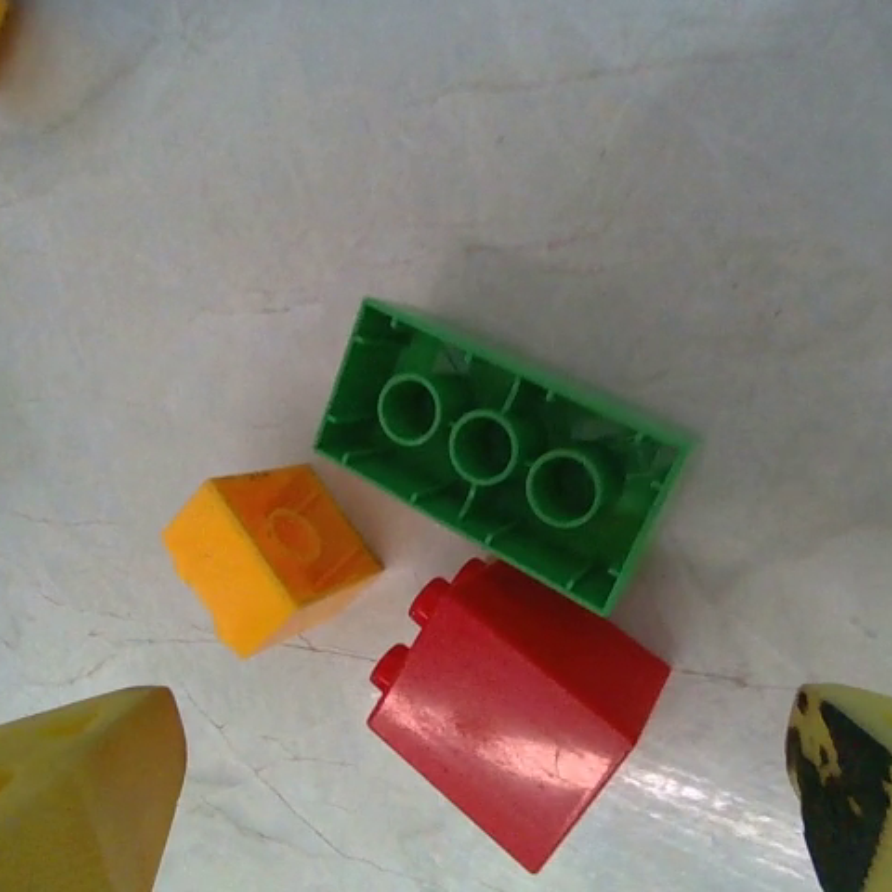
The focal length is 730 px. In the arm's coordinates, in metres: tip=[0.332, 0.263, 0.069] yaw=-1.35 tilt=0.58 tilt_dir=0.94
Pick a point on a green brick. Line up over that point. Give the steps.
Green brick: at (506, 452)
Where the gripper would land: (549, 660)
Error right in the image ≈ -0.013 m
Error up in the image ≈ 0.033 m
Image right, in the arm's axes = (cos(yaw), sin(yaw)) = (cos(-1.35), sin(-1.35)) = (0.219, -0.976)
Image up, in the arm's axes = (-sin(yaw), cos(yaw)) = (0.976, 0.219)
Move = error right · image right + error up · image up = -0.013 · (0.219, -0.976) + 0.033 · (0.976, 0.219) = (0.029, 0.020) m
Goal = tip + move = (0.332, 0.263) + (0.029, 0.020) = (0.361, 0.283) m
Distance to move = √(0.029² + 0.020²) = 0.035 m
Lined up before the move (within 0.02 m)? 0.035 ≥ 0.02, so no
